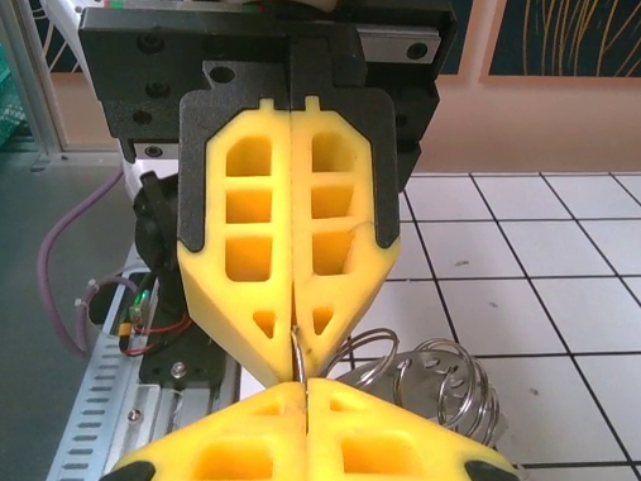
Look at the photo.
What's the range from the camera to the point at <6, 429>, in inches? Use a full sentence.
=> The estimated depth of the point at <6, 429> from the camera is 15.0 in.
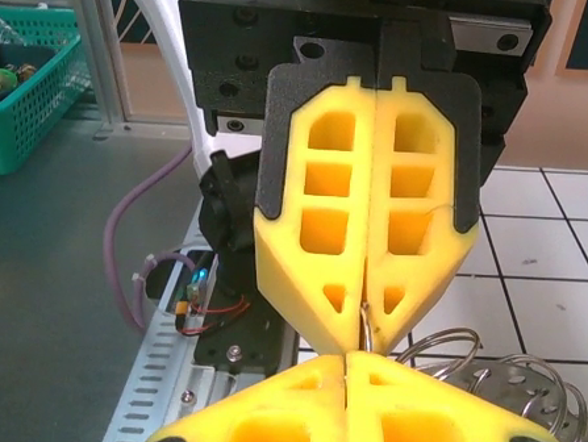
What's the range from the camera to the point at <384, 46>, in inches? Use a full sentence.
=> The estimated depth of the point at <384, 46> from the camera is 5.0 in.
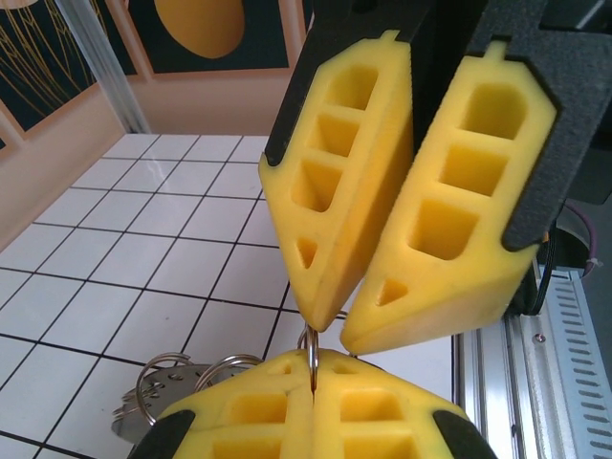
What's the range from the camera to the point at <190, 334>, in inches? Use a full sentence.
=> The estimated depth of the point at <190, 334> from the camera is 18.1 in.
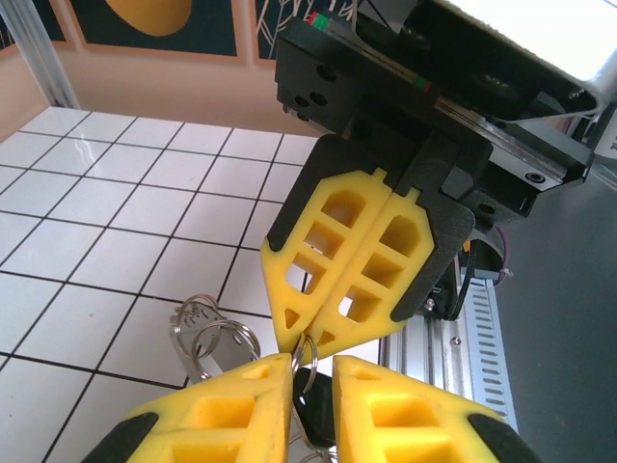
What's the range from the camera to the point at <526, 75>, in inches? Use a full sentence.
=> The estimated depth of the point at <526, 75> from the camera is 3.0 in.
